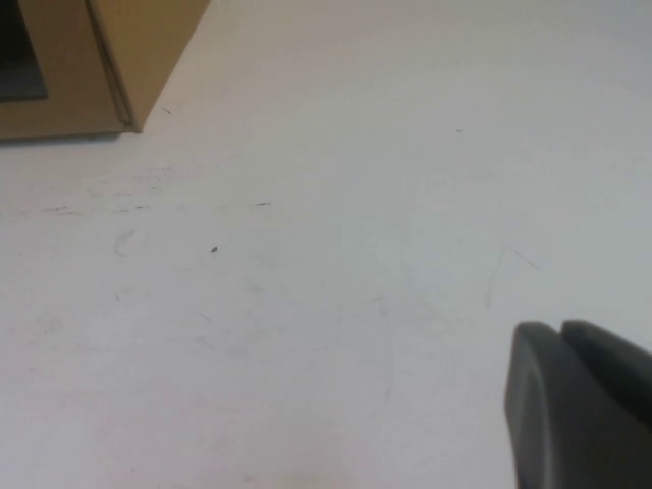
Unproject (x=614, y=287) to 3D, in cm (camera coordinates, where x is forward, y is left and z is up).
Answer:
(33.9, -16.2, -2.0)

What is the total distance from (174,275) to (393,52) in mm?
340

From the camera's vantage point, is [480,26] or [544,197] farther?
[480,26]

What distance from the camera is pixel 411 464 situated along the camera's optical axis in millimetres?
268

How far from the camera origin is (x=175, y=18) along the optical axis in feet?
1.933

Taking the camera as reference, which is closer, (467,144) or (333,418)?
(333,418)

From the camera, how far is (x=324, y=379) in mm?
305

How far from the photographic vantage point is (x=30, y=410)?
0.996 feet

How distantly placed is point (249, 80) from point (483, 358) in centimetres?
36.0

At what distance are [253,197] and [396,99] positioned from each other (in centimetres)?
17.0

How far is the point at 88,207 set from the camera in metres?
0.429

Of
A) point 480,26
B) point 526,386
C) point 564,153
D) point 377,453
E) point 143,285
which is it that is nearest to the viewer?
point 526,386

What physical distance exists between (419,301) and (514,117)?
21.6 cm

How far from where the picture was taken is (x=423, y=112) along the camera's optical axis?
1.634 feet

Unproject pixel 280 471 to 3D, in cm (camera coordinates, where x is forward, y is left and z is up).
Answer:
(27.0, 1.6, -9.6)

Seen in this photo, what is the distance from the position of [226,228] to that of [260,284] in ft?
0.198

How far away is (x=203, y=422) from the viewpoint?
0.291m

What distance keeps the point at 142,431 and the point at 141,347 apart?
0.171 ft

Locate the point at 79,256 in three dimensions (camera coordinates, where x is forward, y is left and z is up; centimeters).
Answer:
(39.0, 15.0, -0.3)

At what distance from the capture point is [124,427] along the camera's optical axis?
0.959 feet

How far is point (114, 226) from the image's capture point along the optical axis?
0.410 m

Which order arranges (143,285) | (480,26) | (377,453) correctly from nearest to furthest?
(377,453) < (143,285) < (480,26)

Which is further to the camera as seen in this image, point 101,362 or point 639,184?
point 639,184
